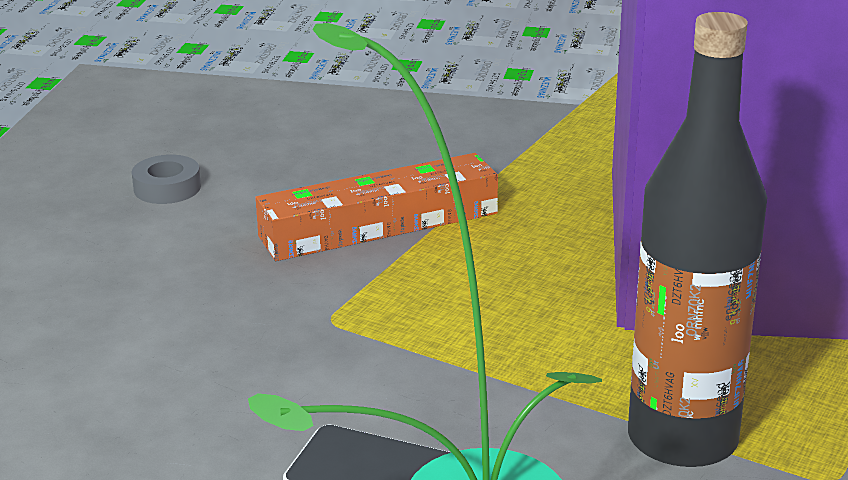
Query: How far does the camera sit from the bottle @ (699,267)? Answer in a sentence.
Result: It's about 0.93 meters away.
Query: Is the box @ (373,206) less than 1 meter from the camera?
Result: no
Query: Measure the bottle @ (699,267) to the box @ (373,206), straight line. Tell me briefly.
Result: Roughly 0.39 meters.
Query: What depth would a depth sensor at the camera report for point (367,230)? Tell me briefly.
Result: Estimated at 1.27 meters.
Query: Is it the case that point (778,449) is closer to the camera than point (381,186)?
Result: yes
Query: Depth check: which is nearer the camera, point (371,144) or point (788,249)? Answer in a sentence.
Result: Pretty sure it's point (788,249).
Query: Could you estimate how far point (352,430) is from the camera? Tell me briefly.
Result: Approximately 1.03 meters.
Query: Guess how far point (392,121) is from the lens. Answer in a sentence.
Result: It's about 1.48 meters away.
